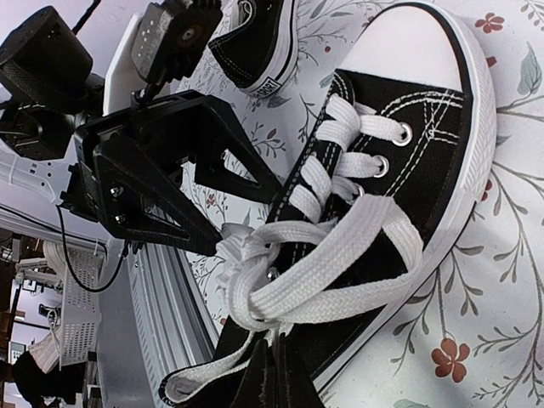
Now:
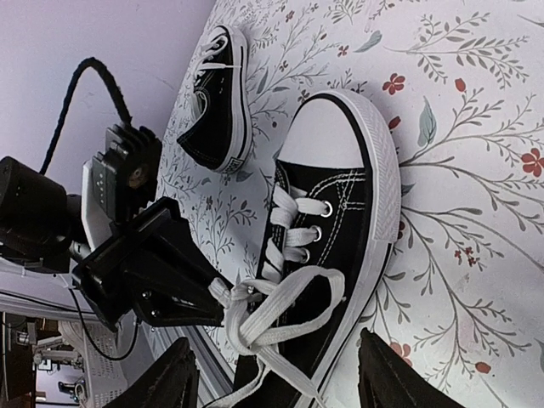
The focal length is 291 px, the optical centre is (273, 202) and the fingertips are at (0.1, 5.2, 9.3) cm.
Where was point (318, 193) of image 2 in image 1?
[394, 111]
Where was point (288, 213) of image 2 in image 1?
[349, 131]
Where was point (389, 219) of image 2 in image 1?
[482, 169]
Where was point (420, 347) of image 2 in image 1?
[483, 351]
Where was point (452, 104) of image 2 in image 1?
out of view
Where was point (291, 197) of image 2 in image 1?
[355, 111]
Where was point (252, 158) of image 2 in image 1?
[293, 83]
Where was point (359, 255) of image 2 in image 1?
[441, 206]
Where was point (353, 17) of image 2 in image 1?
out of view
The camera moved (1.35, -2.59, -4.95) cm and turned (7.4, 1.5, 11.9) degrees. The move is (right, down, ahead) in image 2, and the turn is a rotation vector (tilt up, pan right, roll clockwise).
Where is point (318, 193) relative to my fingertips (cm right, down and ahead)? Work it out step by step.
In image 1: (394, 111)
Lens distortion: too large to triangulate
Depth by eye ≈ 16.1 cm
Right of the camera = (x − centre x) × depth / focal length = (318 − 273) × 16.1 / 291 = 2.5 cm
Down from the camera = (y − centre y) × depth / focal length = (193 − 202) × 16.1 / 291 = -0.5 cm
Offset = (right, down, depth) − fingertips = (2.5, -0.5, 16.1) − (0.1, 5.2, 9.3) = (2.4, -5.7, 6.8) cm
Would the fingertips close on that exact spot? no
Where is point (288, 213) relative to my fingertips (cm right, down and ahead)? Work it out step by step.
In image 1: (349, 131)
Lens distortion: small
Corrected for the turn = (349, 131) rotated by (-7.4, -1.5, -11.9) degrees = (327, 157)
Shift in y = 157 − 213 = -56 px
Pixels from centre = 157 − 202 = -45 px
Depth = (focal length × move down − pixels from centre × move ahead) / shift = (291 × (-2.59) − (-45) × (-4.95)) / (-56) = (-753.69 − 222.75) / (-56) = -976.44 / (-56) = 17.4 cm
Right of the camera = (x − centre x) × depth / focal length = (288 − 273) × 17.4 / 291 = 0.9 cm
Down from the camera = (y − centre y) × depth / focal length = (213 − 202) × 17.4 / 291 = 0.7 cm
Offset = (right, down, depth) − fingertips = (0.9, 0.7, 17.4) − (0.1, 5.2, 9.3) = (0.8, -4.5, 8.1) cm
Would the fingertips close on that exact spot? no
